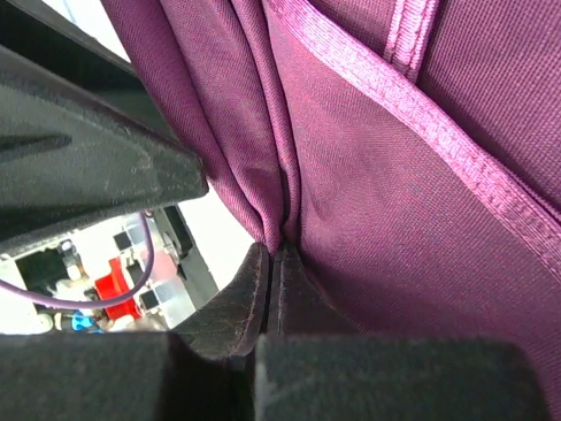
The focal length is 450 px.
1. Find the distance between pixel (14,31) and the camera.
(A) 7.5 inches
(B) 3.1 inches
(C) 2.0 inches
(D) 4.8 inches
(D) 4.8 inches
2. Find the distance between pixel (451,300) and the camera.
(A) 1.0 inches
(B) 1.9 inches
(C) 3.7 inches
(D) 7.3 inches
(C) 3.7 inches
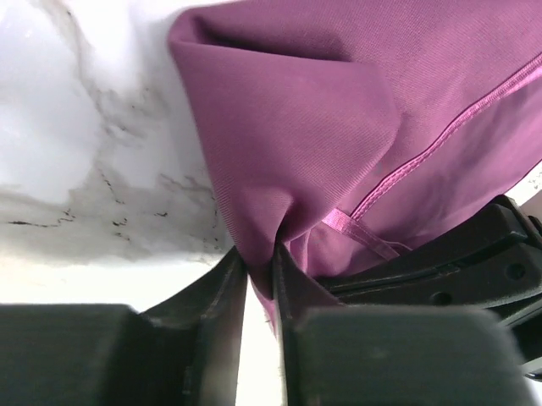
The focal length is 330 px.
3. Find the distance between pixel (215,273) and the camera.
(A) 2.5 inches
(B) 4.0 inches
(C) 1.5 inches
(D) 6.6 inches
(B) 4.0 inches
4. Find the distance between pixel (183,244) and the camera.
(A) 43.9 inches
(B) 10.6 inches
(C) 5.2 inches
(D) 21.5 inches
(C) 5.2 inches
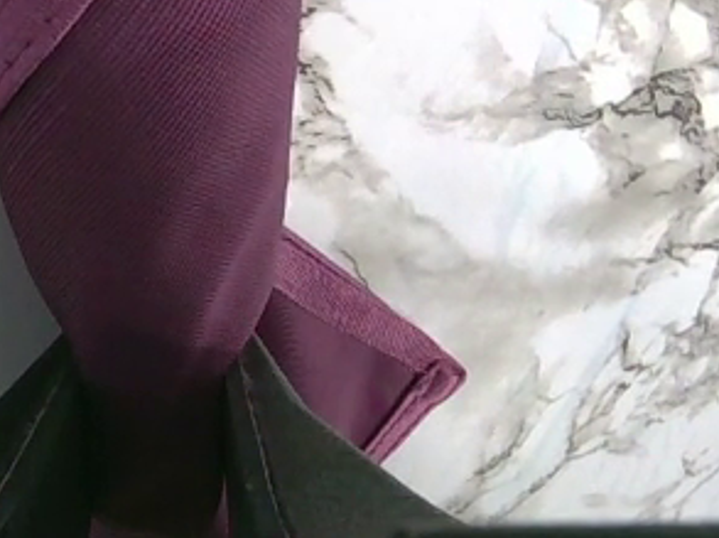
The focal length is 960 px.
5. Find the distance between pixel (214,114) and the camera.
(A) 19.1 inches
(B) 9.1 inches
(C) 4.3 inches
(C) 4.3 inches
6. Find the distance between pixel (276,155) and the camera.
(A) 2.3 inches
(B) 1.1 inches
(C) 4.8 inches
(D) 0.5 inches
(C) 4.8 inches
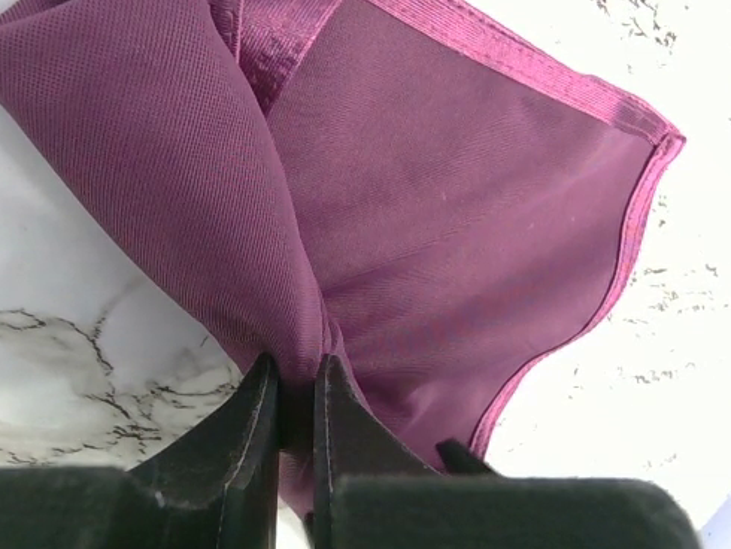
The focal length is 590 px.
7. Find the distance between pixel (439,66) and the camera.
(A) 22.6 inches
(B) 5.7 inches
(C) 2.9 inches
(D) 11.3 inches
(B) 5.7 inches
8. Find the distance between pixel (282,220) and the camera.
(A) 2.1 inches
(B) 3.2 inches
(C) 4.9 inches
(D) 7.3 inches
(C) 4.9 inches
